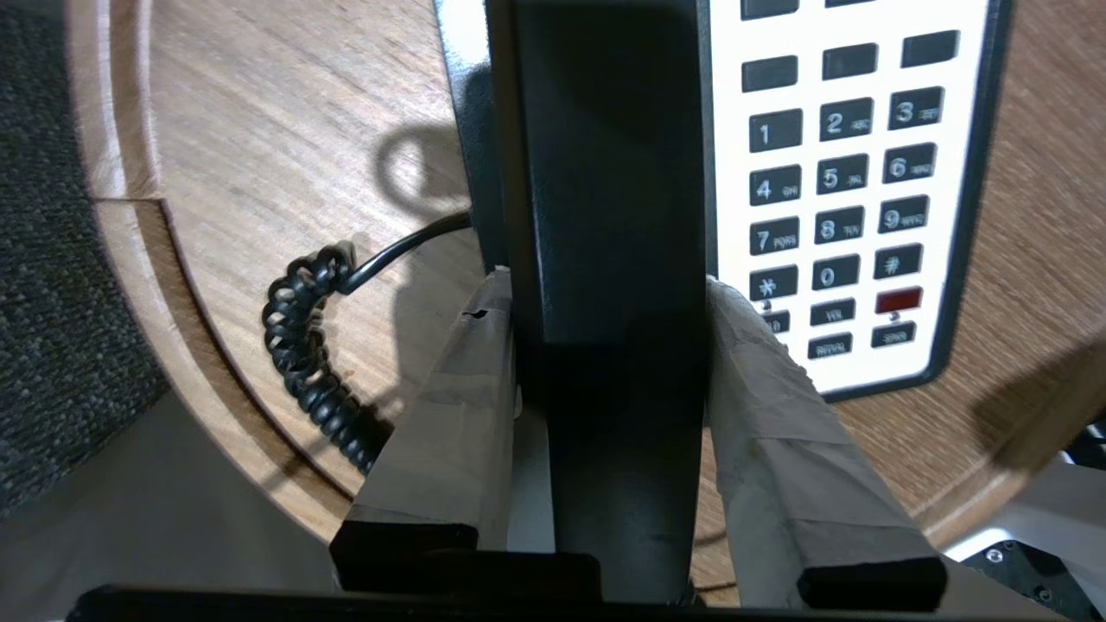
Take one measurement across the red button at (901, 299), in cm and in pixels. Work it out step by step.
True size ≈ 1.4 cm
Endpoints: (876, 304), (920, 296)
Size in pixels = √((920 - 876)² + (304 - 296)²) = 45 px
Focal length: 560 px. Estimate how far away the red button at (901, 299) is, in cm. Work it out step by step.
Distance = focal length × true size / size in pixels = 560 × 1.4 / 45 = 17.4 cm
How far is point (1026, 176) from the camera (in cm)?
21.5
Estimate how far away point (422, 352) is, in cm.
22.0
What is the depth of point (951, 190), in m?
0.167
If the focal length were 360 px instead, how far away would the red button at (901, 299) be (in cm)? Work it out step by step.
Distance = focal length × true size / size in pixels = 360 × 1.4 / 45 = 11.2 cm
